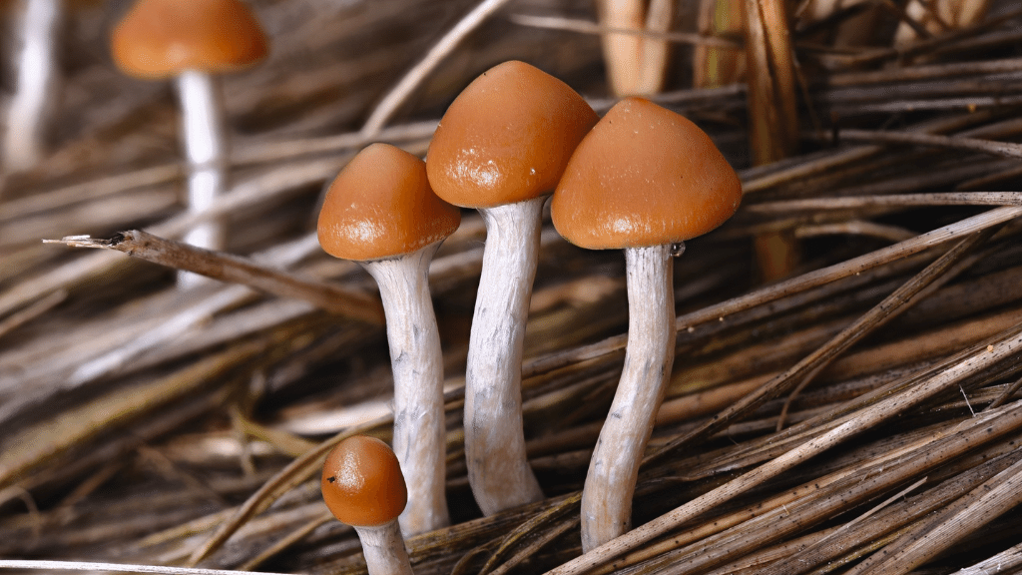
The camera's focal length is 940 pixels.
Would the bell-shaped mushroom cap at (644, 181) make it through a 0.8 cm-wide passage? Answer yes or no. no
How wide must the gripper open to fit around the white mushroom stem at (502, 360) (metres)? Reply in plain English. The physical width of the white mushroom stem at (502, 360) comes out to 0.007 m.
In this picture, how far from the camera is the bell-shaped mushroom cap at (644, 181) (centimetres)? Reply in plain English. The camera is separated from the bell-shaped mushroom cap at (644, 181) by 10.1 cm.
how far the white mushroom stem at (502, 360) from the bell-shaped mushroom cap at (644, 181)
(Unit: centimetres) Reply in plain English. Straight-line distance, the white mushroom stem at (502, 360) to the bell-shaped mushroom cap at (644, 181): 3.3 cm.
